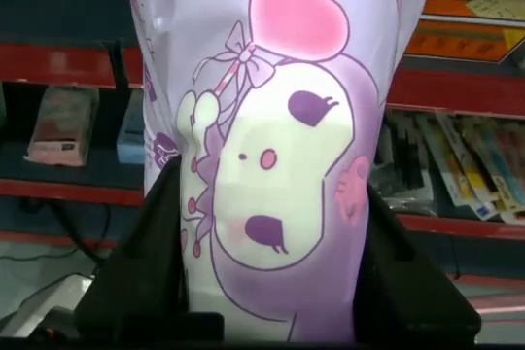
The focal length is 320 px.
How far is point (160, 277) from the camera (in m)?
0.076
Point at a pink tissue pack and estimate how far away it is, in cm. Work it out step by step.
Position in the image: (62, 131)
Endpoints: (37, 120), (90, 131)
Apparent size = √((90 - 37)² + (131 - 120)²) = 54 px
Actual size ≈ 12.3 cm
Distance from the camera = focal length × actual size / apparent size = 320 × 12.3 / 54 = 72.9 cm
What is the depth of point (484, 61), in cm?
30.5
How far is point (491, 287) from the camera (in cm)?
101.1
